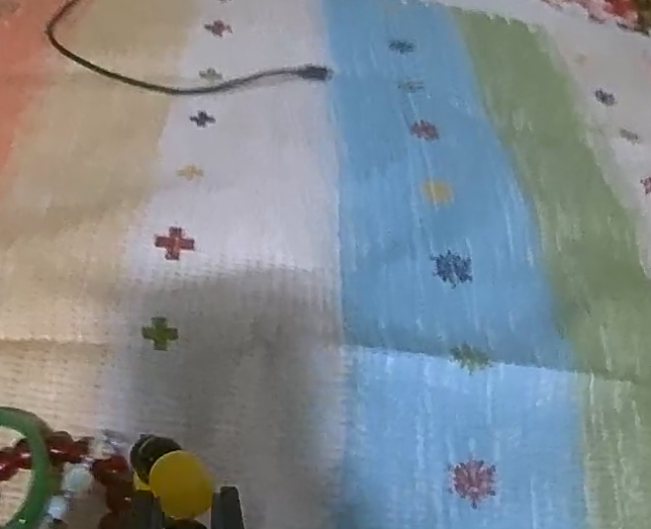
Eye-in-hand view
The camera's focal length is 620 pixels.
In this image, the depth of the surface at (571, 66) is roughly 513 millimetres.
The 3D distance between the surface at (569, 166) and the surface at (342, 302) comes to 217 millimetres.
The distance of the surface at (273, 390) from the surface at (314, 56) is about 278 millimetres.
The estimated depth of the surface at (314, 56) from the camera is 442 millimetres.
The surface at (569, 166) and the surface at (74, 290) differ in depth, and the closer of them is the surface at (74, 290).
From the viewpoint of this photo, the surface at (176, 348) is 266 millimetres away.
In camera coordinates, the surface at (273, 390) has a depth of 256 millimetres.
